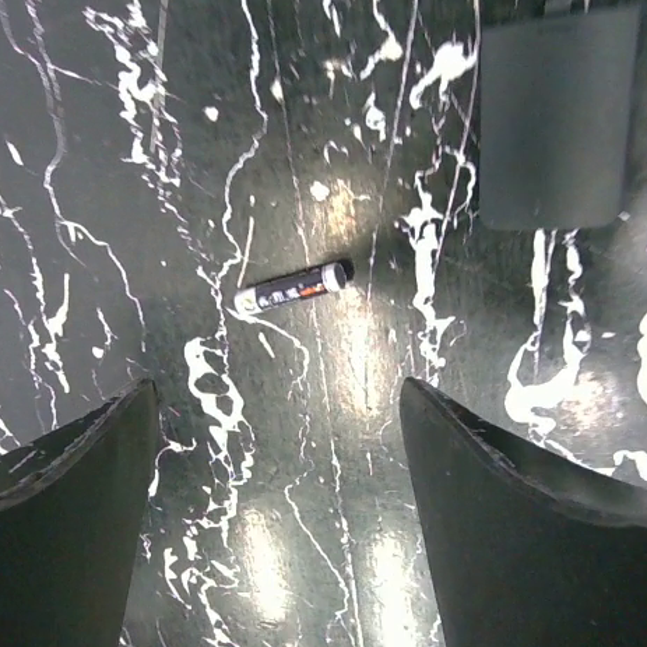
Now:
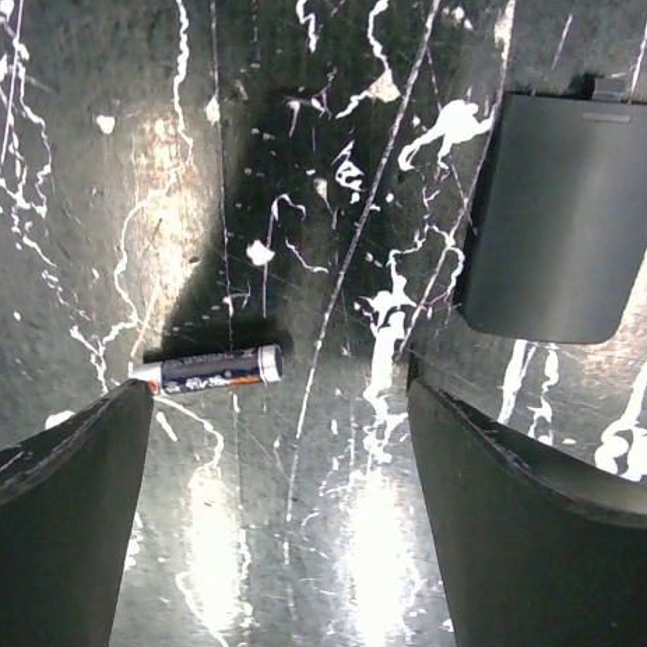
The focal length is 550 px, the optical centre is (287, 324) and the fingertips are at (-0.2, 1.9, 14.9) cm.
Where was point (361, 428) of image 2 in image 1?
[415, 334]
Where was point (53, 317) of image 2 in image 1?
[186, 261]
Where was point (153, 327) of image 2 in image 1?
[251, 261]
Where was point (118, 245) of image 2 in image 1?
[224, 199]
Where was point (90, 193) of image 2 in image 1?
[204, 164]
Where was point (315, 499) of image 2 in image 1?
[387, 407]
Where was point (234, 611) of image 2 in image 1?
[333, 526]
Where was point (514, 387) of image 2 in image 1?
[543, 284]
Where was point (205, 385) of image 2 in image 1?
[285, 297]
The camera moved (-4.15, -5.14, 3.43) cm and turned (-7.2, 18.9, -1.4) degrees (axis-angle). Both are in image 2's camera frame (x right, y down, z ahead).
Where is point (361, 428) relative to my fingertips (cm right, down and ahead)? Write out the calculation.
Match in image 1: (415, 334)
Lens distortion: small
With the camera's turn undone = (415, 334) rotated by (7.2, -18.9, 1.4) degrees = (232, 265)
Shift in y = 265 − 428 = -163 px
Pixels from centre = 265 − 324 = -59 px
Depth = (focal length × move down − pixels from centre × move ahead) / shift = (550 × (-5.14) − (-59) × 3.43) / (-163) = (-2827 − (-202.37)) / (-163) = -2624.63 / (-163) = 16.1 cm
Right of the camera = (x − centre x) × depth / focal length = (361 − 287) × 16.1 / 550 = 2.2 cm
Down from the camera = (y − centre y) × depth / focal length = (428 − 324) × 16.1 / 550 = 3.0 cm
Offset = (right, down, depth) − fingertips = (2.2, 3.0, 16.1) − (-0.2, 1.9, 14.9) = (2.4, 1.1, 1.2) cm
If I closed now, would that point be between the fingertips? maybe
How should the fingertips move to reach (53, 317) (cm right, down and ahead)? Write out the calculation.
Match in image 1: (186, 261)
Lens distortion: small
With the camera's turn undone = (186, 261) rotated by (7.2, -18.9, 1.4) degrees = (-25, 171)
Shift in y = 171 − 317 = -146 px
Pixels from centre = 171 − 324 = -153 px
Depth = (focal length × move down − pixels from centre × move ahead) / shift = (550 × (-5.14) − (-153) × 3.43) / (-146) = (-2827 − (-524.79)) / (-146) = -2302.21 / (-146) = 15.8 cm
Right of the camera = (x − centre x) × depth / focal length = (53 − 287) × 15.8 / 550 = -6.7 cm
Down from the camera = (y − centre y) × depth / focal length = (317 − 324) × 15.8 / 550 = -0.2 cm
Offset = (right, down, depth) − fingertips = (-6.7, -0.2, 15.8) − (-0.2, 1.9, 14.9) = (-6.5, -2.1, 0.9) cm
If I closed now, would that point be between the fingertips? no
